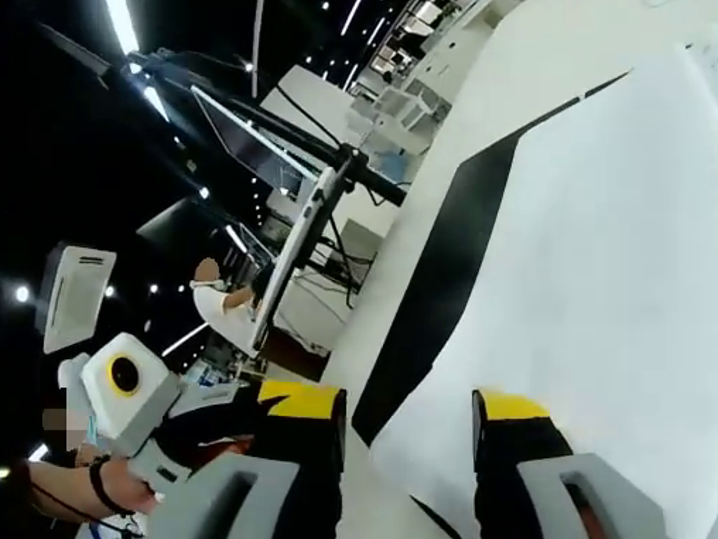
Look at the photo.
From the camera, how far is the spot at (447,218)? About 11.1 in.
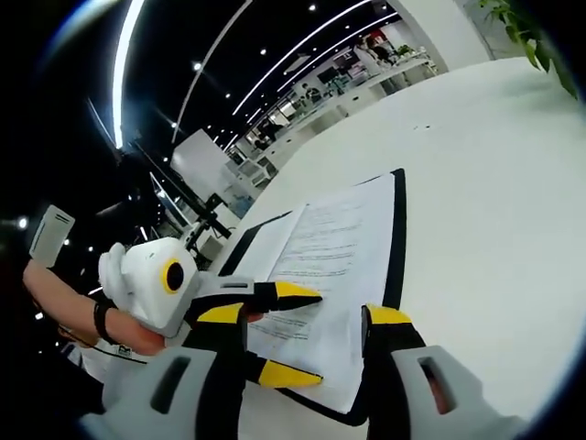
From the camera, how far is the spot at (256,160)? About 126.2 in.
